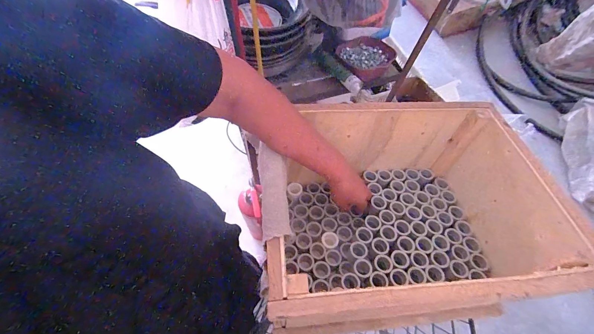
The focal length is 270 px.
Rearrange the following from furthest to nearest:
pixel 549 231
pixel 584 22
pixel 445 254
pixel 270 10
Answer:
pixel 584 22 > pixel 270 10 > pixel 445 254 > pixel 549 231

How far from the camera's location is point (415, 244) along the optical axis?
505mm

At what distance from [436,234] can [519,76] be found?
2.132m

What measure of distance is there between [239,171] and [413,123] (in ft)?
3.549

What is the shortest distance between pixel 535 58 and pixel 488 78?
358 mm

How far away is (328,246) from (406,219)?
6.46 inches

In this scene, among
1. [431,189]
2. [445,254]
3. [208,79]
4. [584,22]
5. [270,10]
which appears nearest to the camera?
[208,79]

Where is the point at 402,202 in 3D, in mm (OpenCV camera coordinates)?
(216, 73, 559)

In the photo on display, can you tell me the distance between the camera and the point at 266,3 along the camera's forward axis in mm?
882

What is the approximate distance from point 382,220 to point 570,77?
2.252m

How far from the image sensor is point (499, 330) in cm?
131.9

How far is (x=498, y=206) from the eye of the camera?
18.66 inches

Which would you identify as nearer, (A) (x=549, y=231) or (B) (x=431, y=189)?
(A) (x=549, y=231)

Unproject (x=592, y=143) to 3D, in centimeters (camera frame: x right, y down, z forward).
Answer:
(164.3, -13.3, 150.7)

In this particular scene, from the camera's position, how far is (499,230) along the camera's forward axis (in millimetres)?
479

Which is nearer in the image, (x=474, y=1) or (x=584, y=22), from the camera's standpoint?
(x=584, y=22)

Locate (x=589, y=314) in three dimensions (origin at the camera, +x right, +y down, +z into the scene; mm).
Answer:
(1311, 659, 1216)

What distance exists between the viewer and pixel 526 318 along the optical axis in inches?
51.51

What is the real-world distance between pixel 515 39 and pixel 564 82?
46.1 centimetres

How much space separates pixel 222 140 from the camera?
1.414 metres

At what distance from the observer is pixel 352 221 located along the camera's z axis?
0.561 meters

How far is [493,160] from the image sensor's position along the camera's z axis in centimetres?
47.0

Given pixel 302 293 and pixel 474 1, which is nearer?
pixel 302 293
